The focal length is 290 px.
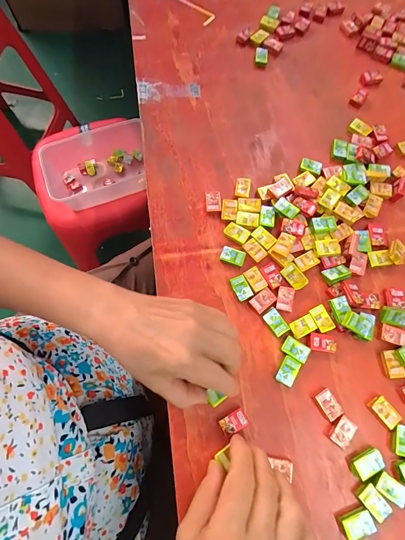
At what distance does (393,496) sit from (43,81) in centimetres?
118.0

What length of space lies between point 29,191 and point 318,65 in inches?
37.54

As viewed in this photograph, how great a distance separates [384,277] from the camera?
31.9 cm

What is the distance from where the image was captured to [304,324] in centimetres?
29.7

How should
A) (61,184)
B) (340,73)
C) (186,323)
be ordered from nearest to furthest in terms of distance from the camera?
(186,323) → (340,73) → (61,184)

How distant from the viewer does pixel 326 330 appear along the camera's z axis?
29.4 centimetres

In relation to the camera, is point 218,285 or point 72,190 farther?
point 72,190

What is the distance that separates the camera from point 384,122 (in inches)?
15.20

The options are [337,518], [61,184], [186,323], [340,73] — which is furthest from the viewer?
[61,184]

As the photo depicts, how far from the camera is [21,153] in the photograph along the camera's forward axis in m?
0.877

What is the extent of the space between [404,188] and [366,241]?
83 mm

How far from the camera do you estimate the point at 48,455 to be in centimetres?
20.8

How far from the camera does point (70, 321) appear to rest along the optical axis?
0.245 m

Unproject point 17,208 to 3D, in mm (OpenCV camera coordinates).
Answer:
(-666, -220, 1059)

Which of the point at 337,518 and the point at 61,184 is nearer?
the point at 337,518

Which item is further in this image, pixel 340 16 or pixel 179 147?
pixel 340 16

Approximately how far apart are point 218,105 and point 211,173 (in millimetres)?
110

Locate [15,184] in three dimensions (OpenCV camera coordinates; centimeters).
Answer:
(-62.9, -28.6, 99.1)

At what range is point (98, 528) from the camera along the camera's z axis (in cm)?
27.6

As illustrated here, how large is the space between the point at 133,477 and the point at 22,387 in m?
0.169

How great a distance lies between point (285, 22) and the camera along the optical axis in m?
0.422

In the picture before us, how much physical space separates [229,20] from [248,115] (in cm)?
17.7

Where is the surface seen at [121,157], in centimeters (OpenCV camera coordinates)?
(-19.0, -26.4, 69.0)
